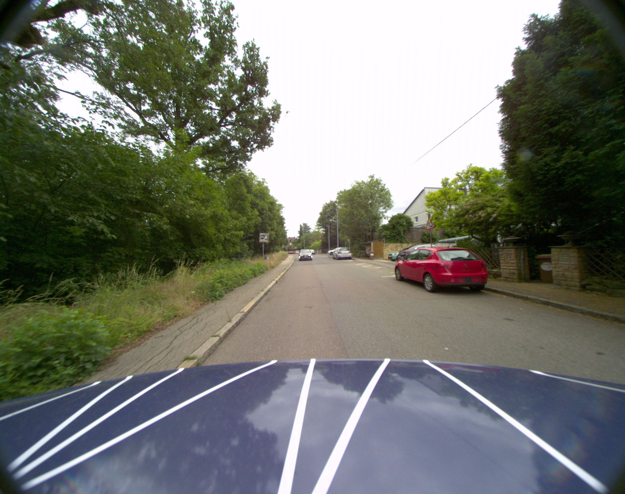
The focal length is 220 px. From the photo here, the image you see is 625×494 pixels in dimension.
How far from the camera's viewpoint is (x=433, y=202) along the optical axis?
38.3 feet

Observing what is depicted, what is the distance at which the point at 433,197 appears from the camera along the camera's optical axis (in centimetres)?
1132

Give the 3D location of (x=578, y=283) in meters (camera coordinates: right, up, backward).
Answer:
(6.86, -0.87, -5.68)

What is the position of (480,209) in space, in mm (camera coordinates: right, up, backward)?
(7127, 1728, -9401)

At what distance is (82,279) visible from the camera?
6.52 m

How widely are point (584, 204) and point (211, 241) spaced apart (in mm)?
14363

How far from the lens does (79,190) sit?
20.1 ft

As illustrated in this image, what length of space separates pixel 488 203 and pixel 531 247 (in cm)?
238

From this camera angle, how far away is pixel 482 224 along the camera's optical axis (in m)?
9.19

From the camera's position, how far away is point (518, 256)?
7.33m

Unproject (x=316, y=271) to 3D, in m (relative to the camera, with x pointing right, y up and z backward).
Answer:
(0.20, -1.54, -14.99)

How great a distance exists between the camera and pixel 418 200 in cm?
3526

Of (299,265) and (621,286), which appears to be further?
(299,265)

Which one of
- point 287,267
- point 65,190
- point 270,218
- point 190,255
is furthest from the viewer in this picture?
point 270,218

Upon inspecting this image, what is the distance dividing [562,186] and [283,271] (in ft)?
42.0

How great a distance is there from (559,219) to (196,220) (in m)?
12.4

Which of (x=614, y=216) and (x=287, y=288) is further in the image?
(x=287, y=288)

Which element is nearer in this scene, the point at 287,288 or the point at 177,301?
the point at 177,301

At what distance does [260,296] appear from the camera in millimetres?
7365

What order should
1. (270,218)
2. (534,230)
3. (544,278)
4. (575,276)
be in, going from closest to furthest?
(575,276) → (544,278) → (534,230) → (270,218)

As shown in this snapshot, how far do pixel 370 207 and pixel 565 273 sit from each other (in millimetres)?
22000

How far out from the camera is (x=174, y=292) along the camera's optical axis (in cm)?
601

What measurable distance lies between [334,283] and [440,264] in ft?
15.0
